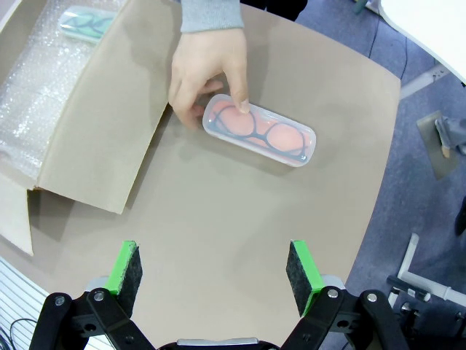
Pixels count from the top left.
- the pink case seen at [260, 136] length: 6 in
